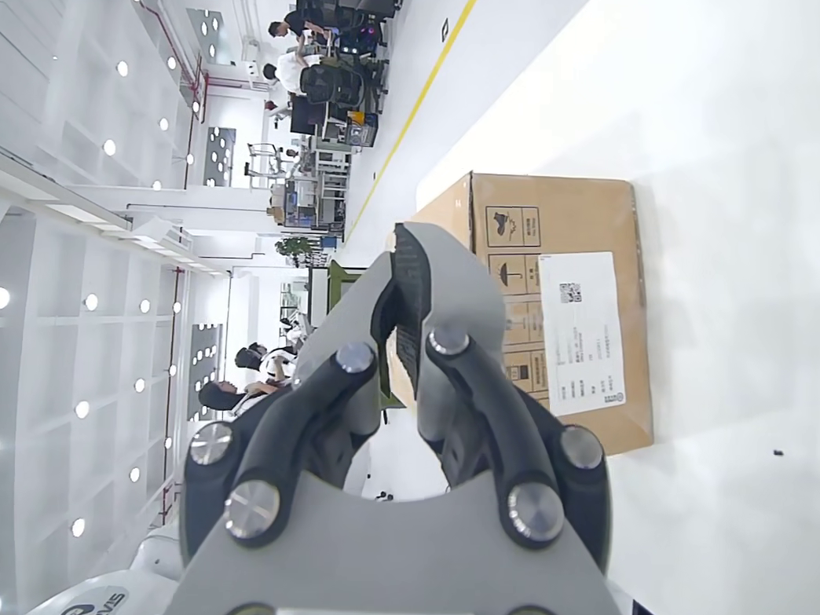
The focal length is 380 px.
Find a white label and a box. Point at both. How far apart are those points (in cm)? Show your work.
White label: at (576, 284), depth ≈ 30.8 cm
Box: at (513, 221), depth ≈ 30.1 cm
Difference across the image ≈ 7.5 cm
Depth difference = 30.8 − 30.1 = 0.7 cm
Total distance = √(difference across the image² + depth difference²) = √(7.5² + 0.7²) = 7.5 cm
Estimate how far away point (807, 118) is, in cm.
20.3
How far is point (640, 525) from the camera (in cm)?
32.4
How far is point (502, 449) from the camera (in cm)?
6.5
